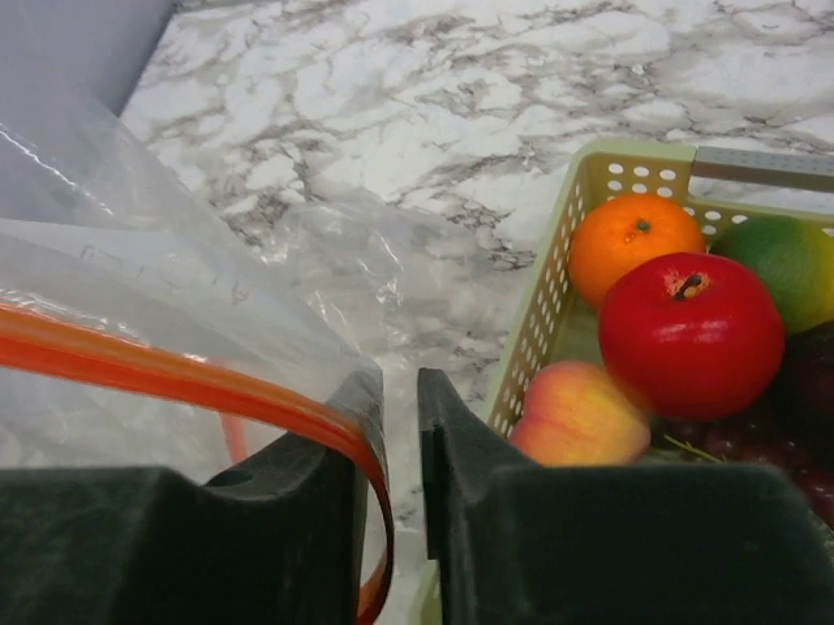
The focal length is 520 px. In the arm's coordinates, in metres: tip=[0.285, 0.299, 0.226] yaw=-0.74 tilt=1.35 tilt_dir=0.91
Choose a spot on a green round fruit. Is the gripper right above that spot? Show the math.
Green round fruit: pixel (786, 250)
Where the gripper would land: (514, 476)
Gap right in the image ≈ 0.155 m
Gap up in the image ≈ 0.086 m
Image right, in the arm's axes = (cos(yaw), sin(yaw)) = (cos(-0.74), sin(-0.74)) = (0.738, -0.674)
Image up, in the arm's axes = (-sin(yaw), cos(yaw)) = (0.674, 0.738)
Move = gap right × image right + gap up × image up = 0.155 × (0.738, -0.674) + 0.086 × (0.674, 0.738) = (0.172, -0.041) m
Target = tip + move = (0.285, 0.299) + (0.172, -0.041) = (0.457, 0.258) m
Distance to move = √(0.172² + (-0.041)²) = 0.177 m
Lined up (within 0.02 m)? 0.177 ≥ 0.02, so no
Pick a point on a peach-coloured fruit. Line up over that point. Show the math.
Peach-coloured fruit: pixel (577, 422)
Where the gripper would land: (514, 476)
Gap right in the image ≈ 0.044 m
Gap up in the image ≈ 0.012 m
Image right, in the arm's axes = (cos(yaw), sin(yaw)) = (cos(-0.74), sin(-0.74)) = (0.738, -0.674)
Image up, in the arm's axes = (-sin(yaw), cos(yaw)) = (0.674, 0.738)
Move = gap right × image right + gap up × image up = 0.044 × (0.738, -0.674) + 0.012 × (0.674, 0.738) = (0.041, -0.021) m
Target = tip + move = (0.285, 0.299) + (0.041, -0.021) = (0.326, 0.278) m
Distance to move = √(0.041² + (-0.021)²) = 0.046 m
Lined up before the move (within 0.02 m)? 0.046 ≥ 0.02, so no
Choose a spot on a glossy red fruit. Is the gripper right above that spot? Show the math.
Glossy red fruit: pixel (691, 322)
Where the gripper would land: (514, 476)
Gap right in the image ≈ 0.098 m
Gap up in the image ≈ 0.042 m
Image right, in the arm's axes = (cos(yaw), sin(yaw)) = (cos(-0.74), sin(-0.74)) = (0.738, -0.674)
Image up, in the arm's axes = (-sin(yaw), cos(yaw)) = (0.674, 0.738)
Move = gap right × image right + gap up × image up = 0.098 × (0.738, -0.674) + 0.042 × (0.674, 0.738) = (0.101, -0.035) m
Target = tip + move = (0.285, 0.299) + (0.101, -0.035) = (0.386, 0.264) m
Distance to move = √(0.101² + (-0.035)²) = 0.107 m
Lined up (within 0.02 m)? 0.107 ≥ 0.02, so no
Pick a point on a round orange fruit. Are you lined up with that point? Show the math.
Round orange fruit: pixel (632, 228)
Where the gripper would land: (514, 476)
Gap right in the image ≈ 0.089 m
Gap up in the image ≈ 0.115 m
Image right, in the arm's axes = (cos(yaw), sin(yaw)) = (cos(-0.74), sin(-0.74)) = (0.738, -0.674)
Image up, in the arm's axes = (-sin(yaw), cos(yaw)) = (0.674, 0.738)
Move = gap right × image right + gap up × image up = 0.089 × (0.738, -0.674) + 0.115 × (0.674, 0.738) = (0.143, 0.025) m
Target = tip + move = (0.285, 0.299) + (0.143, 0.025) = (0.428, 0.324) m
Distance to move = √(0.143² + 0.025²) = 0.145 m
Lined up (within 0.02 m)? 0.145 ≥ 0.02, so no
